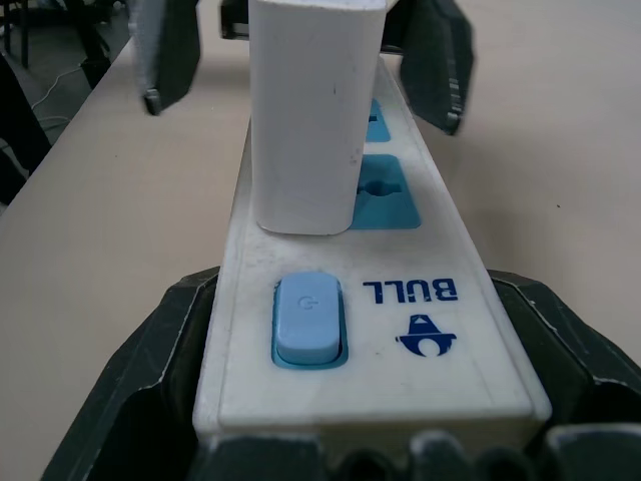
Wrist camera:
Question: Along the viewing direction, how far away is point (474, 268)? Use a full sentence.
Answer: The distance between the camera and point (474, 268) comes out to 7.6 cm.

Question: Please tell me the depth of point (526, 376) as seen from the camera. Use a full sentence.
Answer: In this image, the depth of point (526, 376) is roughly 6.2 cm.

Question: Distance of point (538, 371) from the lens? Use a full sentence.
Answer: The estimated depth of point (538, 371) from the camera is 6.6 cm.

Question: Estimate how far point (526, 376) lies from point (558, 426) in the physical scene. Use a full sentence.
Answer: distance from point (558, 426) to point (526, 376) is roughly 0.9 cm

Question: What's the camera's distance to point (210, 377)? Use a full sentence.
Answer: The camera is separated from point (210, 377) by 6.1 cm.

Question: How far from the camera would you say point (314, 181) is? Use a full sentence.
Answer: From the viewpoint of this photo, point (314, 181) is 7.6 cm away.

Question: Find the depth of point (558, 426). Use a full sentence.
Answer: Along the camera's viewing axis, point (558, 426) is 6.1 cm out.

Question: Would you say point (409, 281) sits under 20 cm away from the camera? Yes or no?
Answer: Yes

